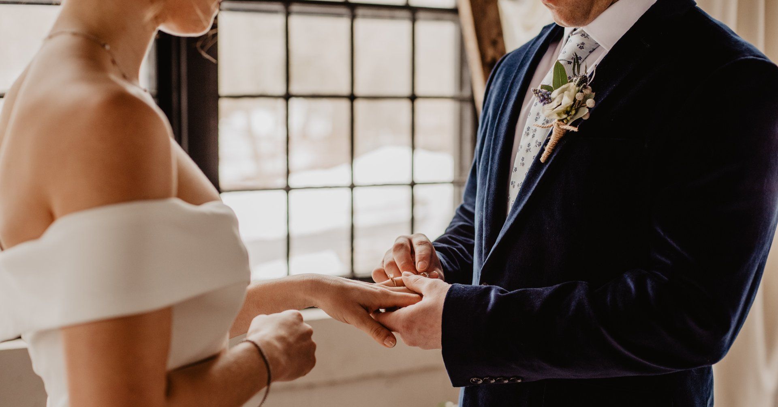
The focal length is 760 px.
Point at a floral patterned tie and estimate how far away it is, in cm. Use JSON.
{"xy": [536, 117], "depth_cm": 126.8}
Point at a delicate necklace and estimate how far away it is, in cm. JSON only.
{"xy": [103, 46], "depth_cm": 86.2}
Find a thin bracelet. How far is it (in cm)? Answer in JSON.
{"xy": [266, 367], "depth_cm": 92.0}
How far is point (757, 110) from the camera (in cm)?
100.4
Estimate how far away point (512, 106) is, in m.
1.330
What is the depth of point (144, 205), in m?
0.783
